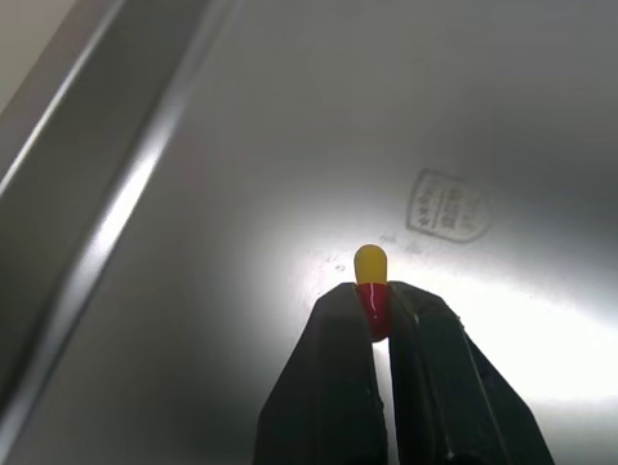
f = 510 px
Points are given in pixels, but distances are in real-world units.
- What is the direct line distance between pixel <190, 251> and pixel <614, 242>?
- 10.9 centimetres
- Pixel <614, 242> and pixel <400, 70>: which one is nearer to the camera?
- Pixel <614, 242>
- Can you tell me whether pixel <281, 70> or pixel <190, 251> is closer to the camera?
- Pixel <190, 251>
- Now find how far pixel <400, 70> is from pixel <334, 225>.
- 5.4 centimetres
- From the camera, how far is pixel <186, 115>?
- 14.6 centimetres
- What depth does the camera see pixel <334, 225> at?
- 13.3 centimetres
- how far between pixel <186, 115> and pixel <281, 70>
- 3.1 centimetres
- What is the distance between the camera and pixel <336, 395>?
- 6.5 centimetres
